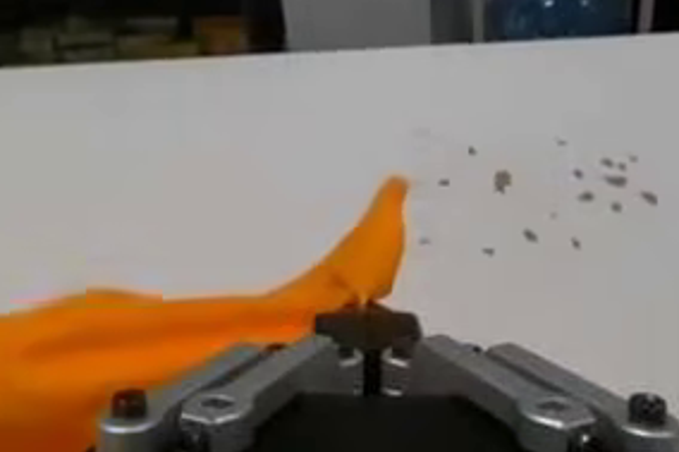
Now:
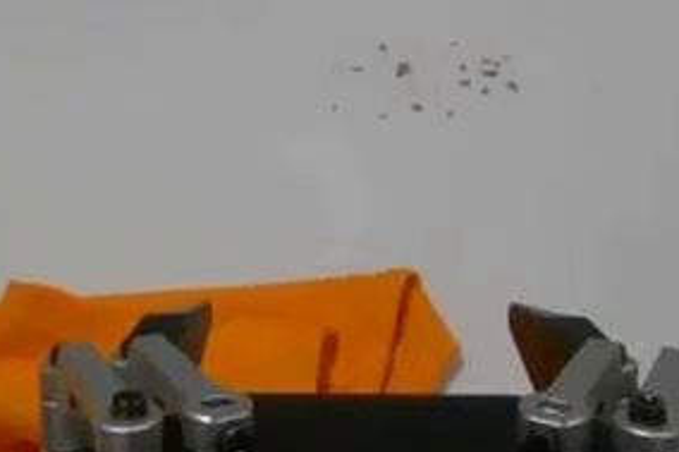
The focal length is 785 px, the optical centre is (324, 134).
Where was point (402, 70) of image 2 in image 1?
[502, 182]
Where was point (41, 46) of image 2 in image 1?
[51, 169]
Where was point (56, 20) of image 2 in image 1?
[69, 132]
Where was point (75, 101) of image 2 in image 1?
[91, 245]
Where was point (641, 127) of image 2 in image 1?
out of view
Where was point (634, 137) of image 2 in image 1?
out of view
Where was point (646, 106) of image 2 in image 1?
out of view
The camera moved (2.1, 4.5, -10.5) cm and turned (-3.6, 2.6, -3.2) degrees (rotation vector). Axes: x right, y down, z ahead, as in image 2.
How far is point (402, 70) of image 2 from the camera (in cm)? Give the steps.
In image 1: (502, 182)
Lens distortion: small
Without the rotation = (502, 182) rotated by (3.6, -2.6, 3.2) degrees = (463, 141)
Disparity in y = 141 - 70 = 71 px
Pixels from centre = 141 - 134 = 7 px
Depth = (focal length * move down - pixels from centre * move ahead) / disparity = (785 * 4.5 - 7 * (-10.5)) / 71 = (3532.5 - (-73.5)) / 71 = 3606 / 71 = 50.8 cm
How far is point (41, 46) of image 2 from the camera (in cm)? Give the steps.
In image 1: (51, 169)
Lens distortion: small
Without the rotation = (51, 169) rotated by (3.6, -2.6, 3.2) degrees = (10, 103)
Disparity in y = 103 - 46 = 57 px
Pixels from centre = 103 - 134 = -31 px
Depth = (focal length * move down - pixels from centre * move ahead) / disparity = (785 * 4.5 - (-31) * (-10.5)) / 57 = (3532.5 - 325.5) / 57 = 3207 / 57 = 56.3 cm
